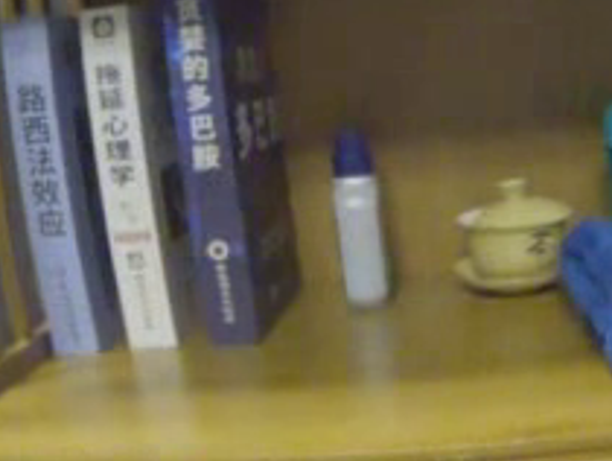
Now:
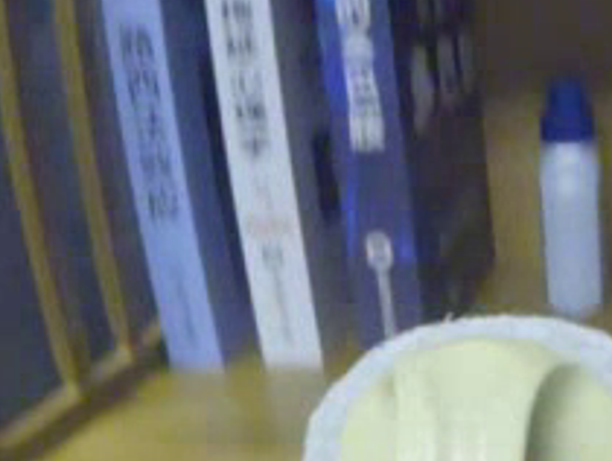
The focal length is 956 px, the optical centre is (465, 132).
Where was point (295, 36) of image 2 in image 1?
[152, 93]
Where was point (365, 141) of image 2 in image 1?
[206, 168]
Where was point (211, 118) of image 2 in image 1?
[87, 155]
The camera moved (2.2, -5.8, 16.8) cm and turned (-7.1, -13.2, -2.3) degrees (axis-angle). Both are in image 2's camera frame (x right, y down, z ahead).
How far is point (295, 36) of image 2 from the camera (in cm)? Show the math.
Same point in image 1: (152, 93)
Lens distortion: too large to triangulate
Depth by eye ~ 44.8 cm
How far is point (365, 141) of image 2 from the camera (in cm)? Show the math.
Same point in image 1: (206, 168)
Lens distortion: too large to triangulate
Depth by eye ~ 43.8 cm
